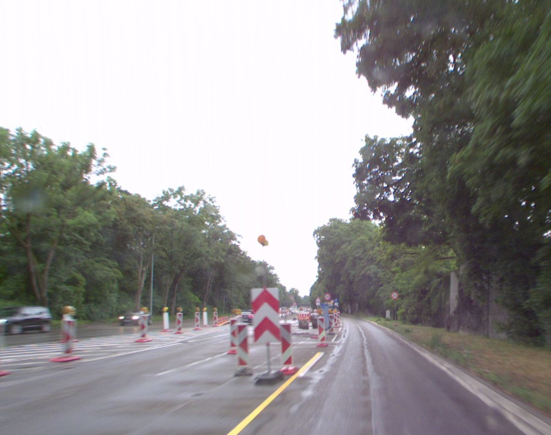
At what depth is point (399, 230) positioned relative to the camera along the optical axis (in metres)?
27.3

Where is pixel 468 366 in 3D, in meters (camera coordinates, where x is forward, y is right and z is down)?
(9.64, 4.54, 3.37)

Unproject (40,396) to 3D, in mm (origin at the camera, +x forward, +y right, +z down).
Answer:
(8754, -4157, 3240)

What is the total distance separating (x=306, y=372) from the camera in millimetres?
10899

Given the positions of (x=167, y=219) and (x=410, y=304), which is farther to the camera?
(x=167, y=219)

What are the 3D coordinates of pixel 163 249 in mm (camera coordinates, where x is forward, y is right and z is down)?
(63961, -13957, 4552)

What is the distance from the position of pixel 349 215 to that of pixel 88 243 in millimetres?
31381

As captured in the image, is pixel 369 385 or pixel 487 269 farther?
pixel 487 269

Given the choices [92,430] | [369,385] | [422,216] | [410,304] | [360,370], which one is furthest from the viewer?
[410,304]

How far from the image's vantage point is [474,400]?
6728 mm

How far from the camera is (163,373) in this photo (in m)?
11.6

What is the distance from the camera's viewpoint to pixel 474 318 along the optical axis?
23.0 m

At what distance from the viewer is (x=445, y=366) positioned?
1022 centimetres

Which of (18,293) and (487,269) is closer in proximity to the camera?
(487,269)

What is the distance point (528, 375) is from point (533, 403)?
270 centimetres

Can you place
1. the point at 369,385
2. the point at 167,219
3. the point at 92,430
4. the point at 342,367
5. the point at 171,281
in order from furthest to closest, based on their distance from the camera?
the point at 171,281
the point at 167,219
the point at 342,367
the point at 369,385
the point at 92,430

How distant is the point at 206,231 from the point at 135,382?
180 ft

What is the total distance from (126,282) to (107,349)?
1420 inches

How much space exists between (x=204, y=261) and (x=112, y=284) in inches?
628

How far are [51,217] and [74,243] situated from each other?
4.59 m

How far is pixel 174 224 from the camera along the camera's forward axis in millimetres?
57141

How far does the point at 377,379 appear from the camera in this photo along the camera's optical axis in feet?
30.7

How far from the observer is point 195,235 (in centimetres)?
5803
